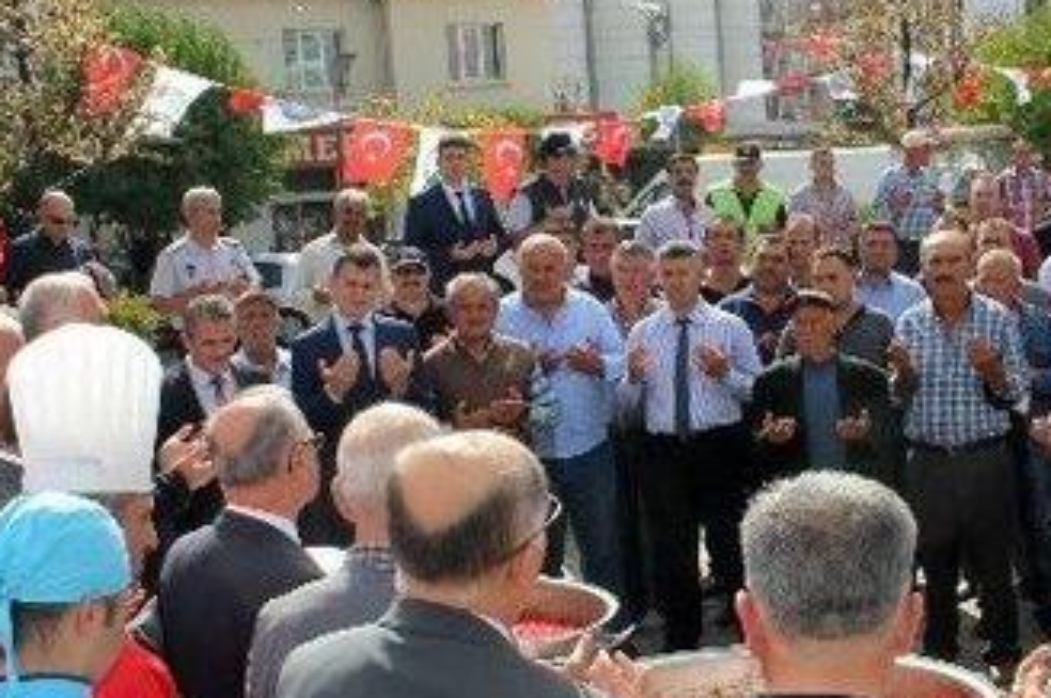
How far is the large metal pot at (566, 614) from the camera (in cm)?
473.8
